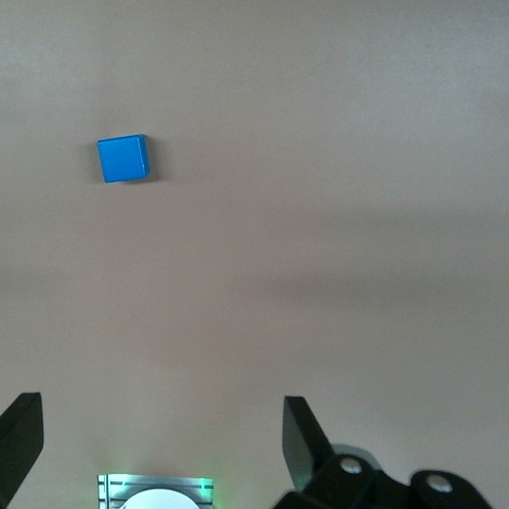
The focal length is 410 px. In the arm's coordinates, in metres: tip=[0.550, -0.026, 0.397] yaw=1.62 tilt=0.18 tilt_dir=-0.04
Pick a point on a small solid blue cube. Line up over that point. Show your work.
Small solid blue cube: at (124, 161)
Where the gripper would land: (187, 215)
Gap right in the image ≈ -0.072 m
Gap up in the image ≈ 0.074 m
Image right, in the arm's axes = (cos(yaw), sin(yaw)) = (cos(1.62), sin(1.62)) = (-0.049, 0.999)
Image up, in the arm's axes = (-sin(yaw), cos(yaw)) = (-0.999, -0.049)
Move = gap right × image right + gap up × image up = -0.072 × (-0.049, 0.999) + 0.074 × (-0.999, -0.049) = (-0.070, -0.076) m
Goal = tip + move = (0.550, -0.026) + (-0.070, -0.076) = (0.480, -0.102) m
Distance to move = √((-0.070)² + (-0.076)²) = 0.103 m
Already lined up (within 0.02 m)? 0.103 ≥ 0.02, so no
